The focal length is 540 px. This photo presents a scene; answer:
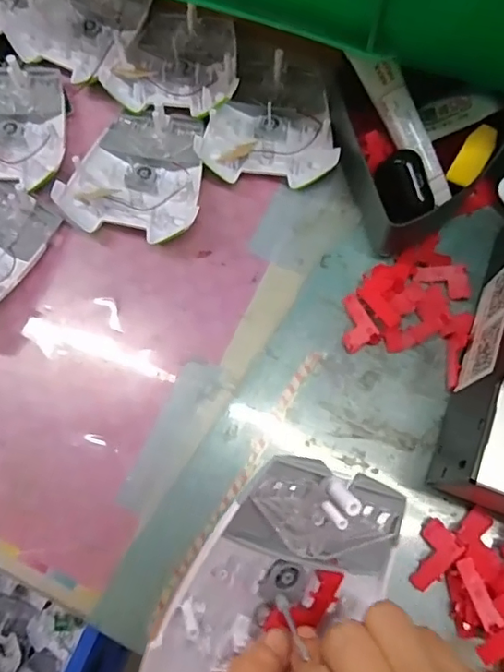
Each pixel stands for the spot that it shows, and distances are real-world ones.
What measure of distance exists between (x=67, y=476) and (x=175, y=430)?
7.4 cm

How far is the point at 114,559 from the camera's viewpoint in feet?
1.08

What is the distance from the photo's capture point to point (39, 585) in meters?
0.33

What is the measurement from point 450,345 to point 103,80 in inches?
12.34

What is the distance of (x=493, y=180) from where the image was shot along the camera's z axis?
1.219 ft

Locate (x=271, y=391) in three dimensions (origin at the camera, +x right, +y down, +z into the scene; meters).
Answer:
(0.013, 0.037, 0.355)

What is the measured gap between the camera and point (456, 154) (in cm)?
35.3

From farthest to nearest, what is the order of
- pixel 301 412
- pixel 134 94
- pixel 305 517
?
pixel 134 94 > pixel 301 412 > pixel 305 517

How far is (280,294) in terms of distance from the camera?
37.1 centimetres

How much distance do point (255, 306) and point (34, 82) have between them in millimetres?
253

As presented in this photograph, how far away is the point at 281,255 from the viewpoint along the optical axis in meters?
0.38

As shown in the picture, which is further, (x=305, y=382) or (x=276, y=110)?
(x=276, y=110)

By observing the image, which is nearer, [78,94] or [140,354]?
[140,354]

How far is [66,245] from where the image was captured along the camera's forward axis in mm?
391

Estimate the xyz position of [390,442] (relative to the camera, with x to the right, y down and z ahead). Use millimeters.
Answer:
(88, 68, 344)

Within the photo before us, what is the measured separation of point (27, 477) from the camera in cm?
34.3

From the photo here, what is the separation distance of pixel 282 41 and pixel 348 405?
28.8 cm

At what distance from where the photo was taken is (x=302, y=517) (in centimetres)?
22.4

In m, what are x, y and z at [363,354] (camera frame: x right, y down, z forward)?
(0.074, 0.013, 0.357)

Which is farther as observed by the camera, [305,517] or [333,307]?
[333,307]

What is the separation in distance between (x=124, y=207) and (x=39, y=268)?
7.6 centimetres

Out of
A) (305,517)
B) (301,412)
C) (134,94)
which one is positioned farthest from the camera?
(134,94)

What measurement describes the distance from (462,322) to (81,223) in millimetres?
271
